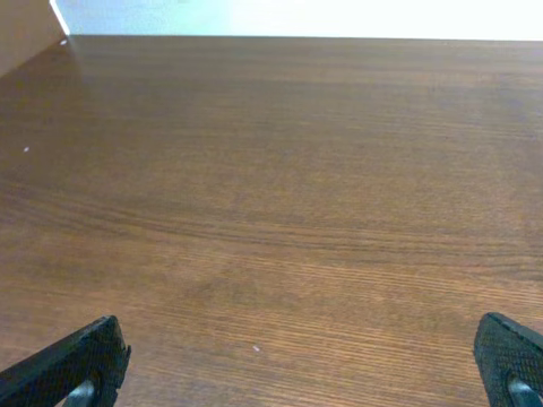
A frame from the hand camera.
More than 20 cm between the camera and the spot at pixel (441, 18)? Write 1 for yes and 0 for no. 1
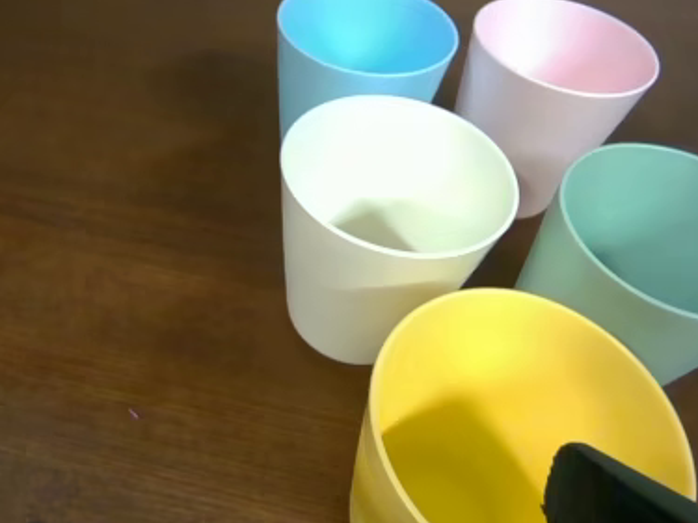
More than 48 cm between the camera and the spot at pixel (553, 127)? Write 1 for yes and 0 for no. 0
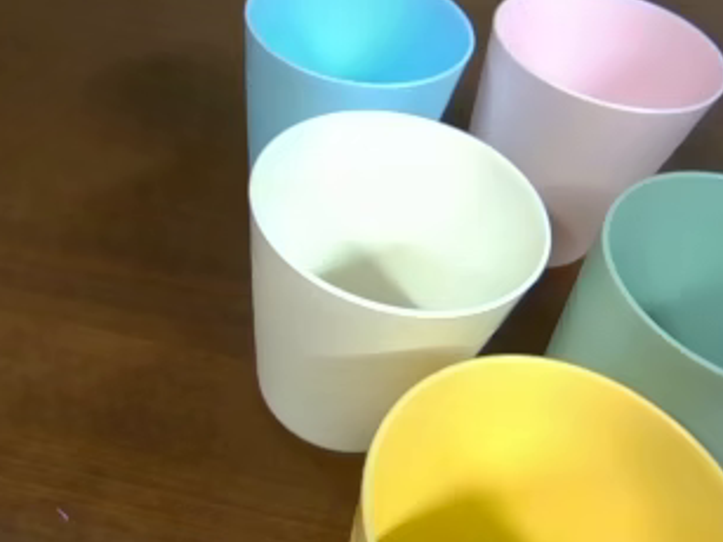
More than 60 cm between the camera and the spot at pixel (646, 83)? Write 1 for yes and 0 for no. 0
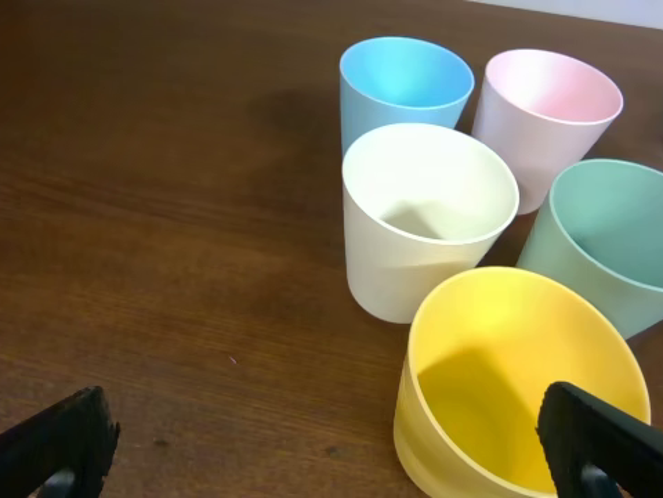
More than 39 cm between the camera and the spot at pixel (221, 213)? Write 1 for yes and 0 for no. 0
